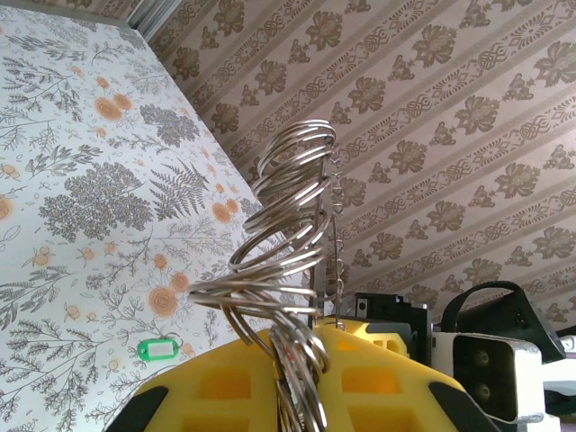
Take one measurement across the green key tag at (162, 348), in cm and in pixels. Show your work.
True size ≈ 4.7 cm
Edge pixels: (137, 350), (178, 348)
Size in the image = sqrt((178 - 137)^2 + (350 - 348)^2) = 41 px
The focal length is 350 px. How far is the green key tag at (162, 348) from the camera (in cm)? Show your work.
Depth = focal length * true size / size in the image = 350 * 4.7 / 41 = 40.1 cm
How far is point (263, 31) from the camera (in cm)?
67.7
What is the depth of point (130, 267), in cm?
42.9
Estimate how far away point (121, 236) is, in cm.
44.1
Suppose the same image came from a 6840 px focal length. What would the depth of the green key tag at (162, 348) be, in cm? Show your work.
Depth = focal length * true size / size in the image = 6840 * 4.7 / 41 = 784.1 cm
